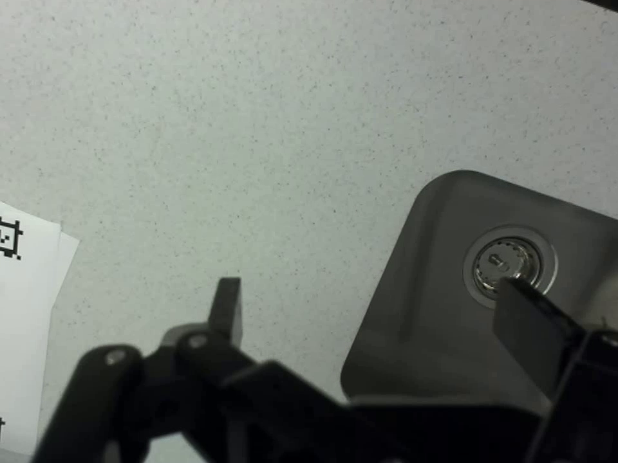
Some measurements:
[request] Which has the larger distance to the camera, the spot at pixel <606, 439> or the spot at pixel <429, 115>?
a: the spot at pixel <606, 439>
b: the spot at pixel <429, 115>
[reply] b: the spot at pixel <429, 115>
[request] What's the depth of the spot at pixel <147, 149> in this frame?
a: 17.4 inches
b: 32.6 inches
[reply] a: 17.4 inches
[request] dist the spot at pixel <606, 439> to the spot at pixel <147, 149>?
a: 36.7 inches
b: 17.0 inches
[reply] b: 17.0 inches
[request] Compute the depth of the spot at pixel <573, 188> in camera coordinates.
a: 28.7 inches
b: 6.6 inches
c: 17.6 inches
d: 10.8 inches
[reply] c: 17.6 inches
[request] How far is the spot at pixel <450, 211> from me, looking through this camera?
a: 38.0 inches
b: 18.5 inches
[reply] b: 18.5 inches
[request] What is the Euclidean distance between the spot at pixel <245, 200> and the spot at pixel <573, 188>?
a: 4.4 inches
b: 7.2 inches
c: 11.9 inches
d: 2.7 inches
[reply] c: 11.9 inches
